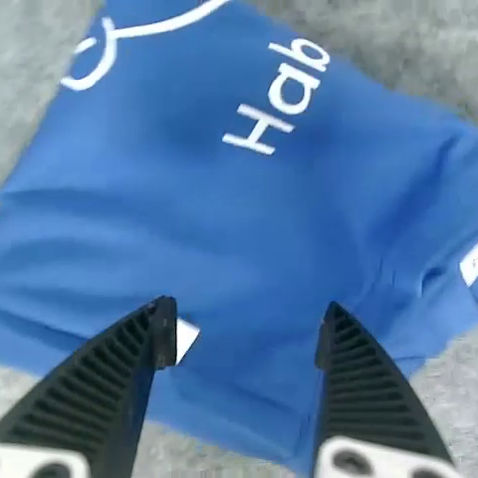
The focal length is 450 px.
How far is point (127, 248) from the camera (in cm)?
17.2
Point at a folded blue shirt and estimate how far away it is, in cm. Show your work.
Pixel: (212, 198)
Edges: (36, 135), (439, 351)
Size in the image = √((439 − 36)² + (351 − 135)²) = 457 px
True size ≈ 17.3 cm
Depth = focal length × true size / size in the image = 450 × 17.3 / 457 = 17.0 cm
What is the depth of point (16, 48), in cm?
16.7
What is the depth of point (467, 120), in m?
0.16
